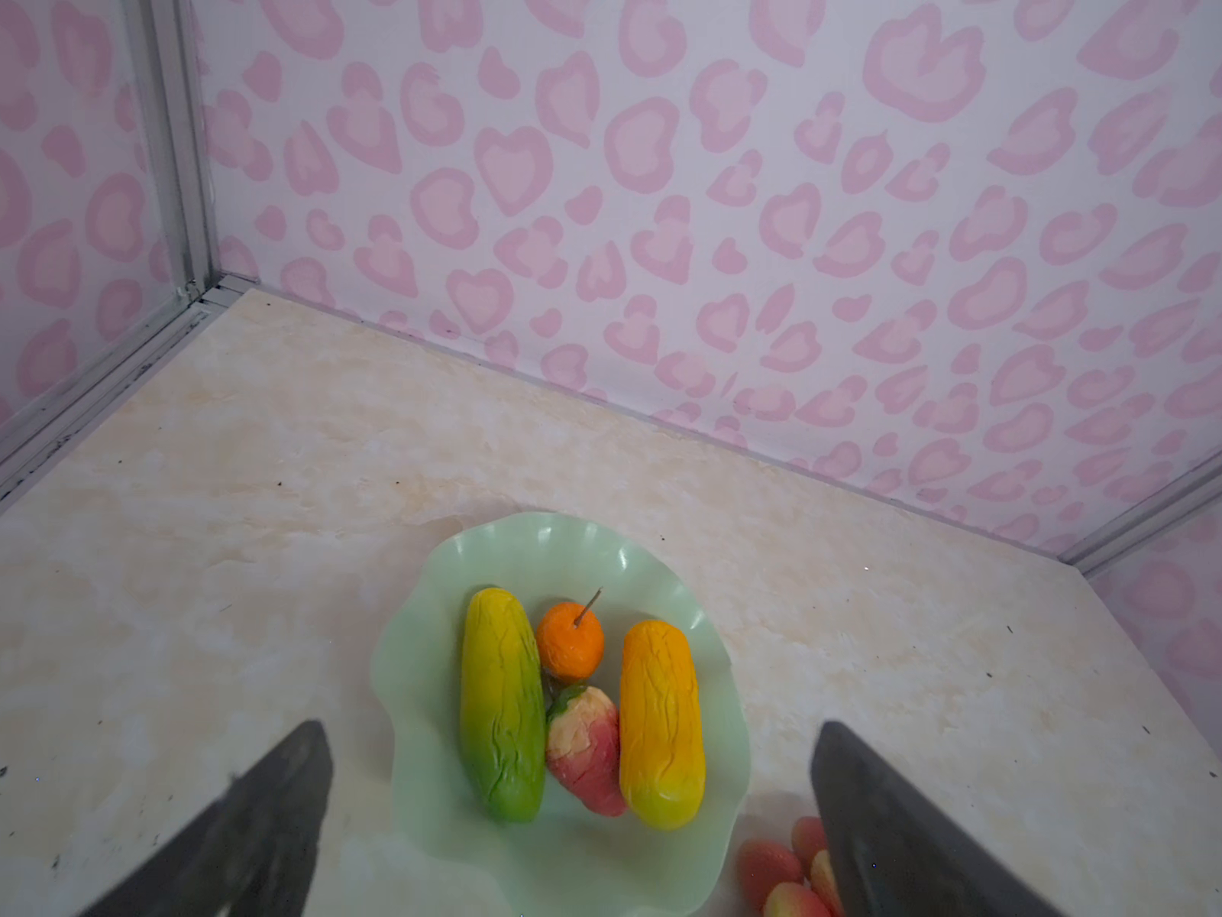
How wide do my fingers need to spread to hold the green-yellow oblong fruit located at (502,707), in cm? approx. 5.0 centimeters
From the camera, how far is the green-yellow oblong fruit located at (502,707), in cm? approx. 29.6 centimeters
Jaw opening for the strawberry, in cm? approx. 4.3 centimeters
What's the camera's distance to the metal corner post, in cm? approx. 46.6 centimeters
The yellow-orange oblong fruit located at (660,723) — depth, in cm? approx. 29.8 centimeters
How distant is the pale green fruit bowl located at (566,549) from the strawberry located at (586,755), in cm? approx. 13.1 centimeters
